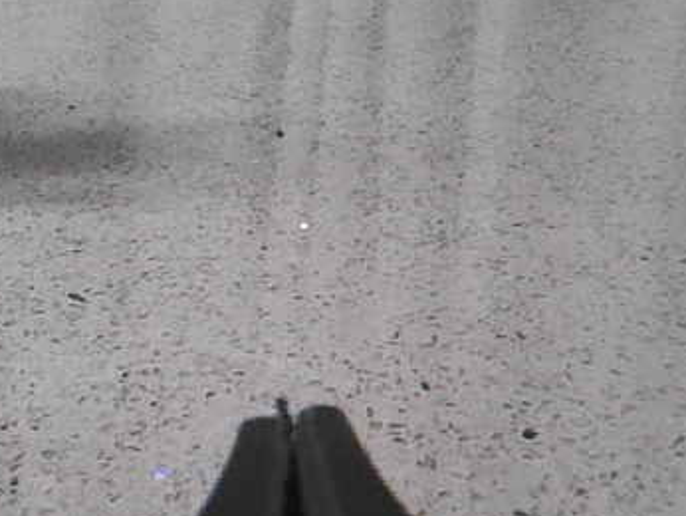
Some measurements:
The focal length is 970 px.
Query: Distance from the spot at pixel (583, 112) to the spot at pixel (570, 30) (cm)?
Result: Roughly 9.4 centimetres
Query: Distance from the spot at pixel (571, 469) to the spot at pixel (546, 463) (cm)?
Result: Roughly 0.5 centimetres
Query: Distance from the spot at pixel (663, 429) to the spot at pixel (631, 376) (cm)?
Result: Roughly 1.9 centimetres
Query: Depth-wise, the spot at pixel (583, 112) or the spot at pixel (571, 469): which comes first?
Result: The spot at pixel (571, 469)
